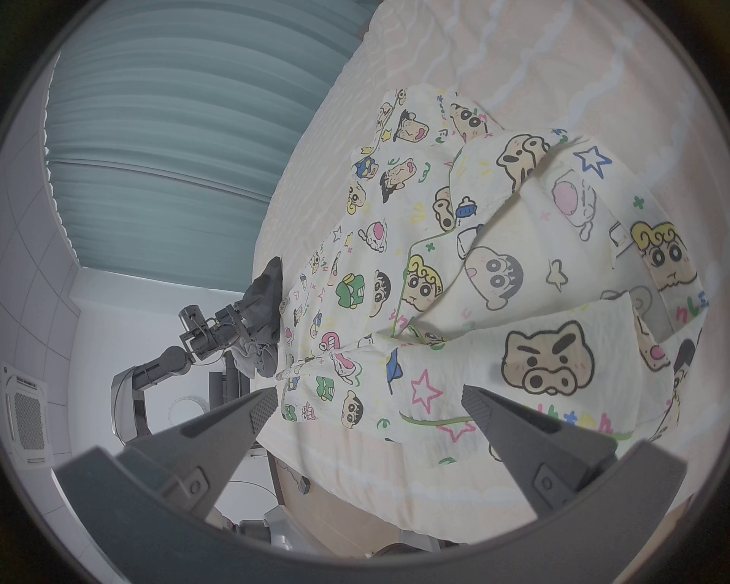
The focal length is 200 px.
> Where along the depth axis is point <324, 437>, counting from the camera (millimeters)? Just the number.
283
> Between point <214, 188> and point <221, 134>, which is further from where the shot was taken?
point <214, 188>
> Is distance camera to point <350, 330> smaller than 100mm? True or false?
False.
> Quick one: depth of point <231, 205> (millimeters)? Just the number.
1435
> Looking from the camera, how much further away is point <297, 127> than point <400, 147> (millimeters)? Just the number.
868
